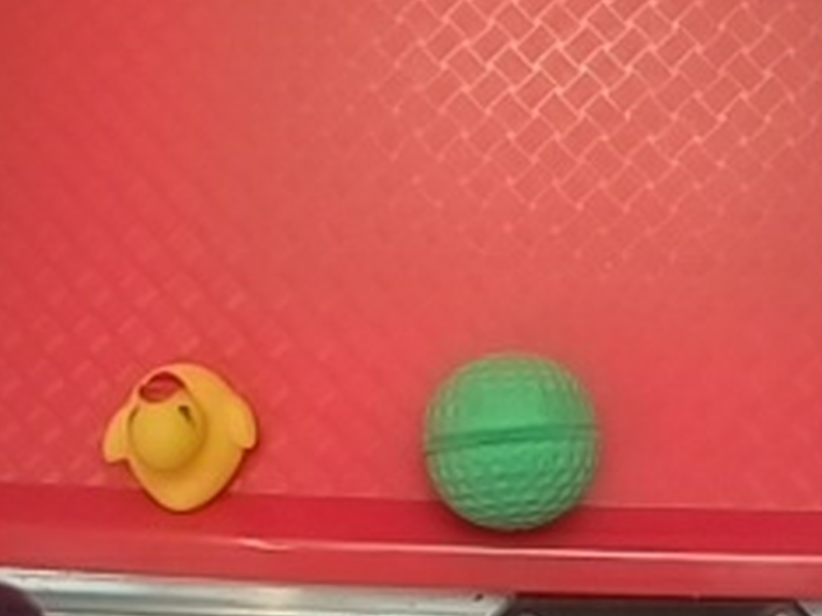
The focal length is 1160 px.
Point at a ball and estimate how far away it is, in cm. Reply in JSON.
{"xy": [508, 442], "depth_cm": 26.1}
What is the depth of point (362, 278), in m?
0.293
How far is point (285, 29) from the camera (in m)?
0.301
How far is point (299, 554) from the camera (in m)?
0.271
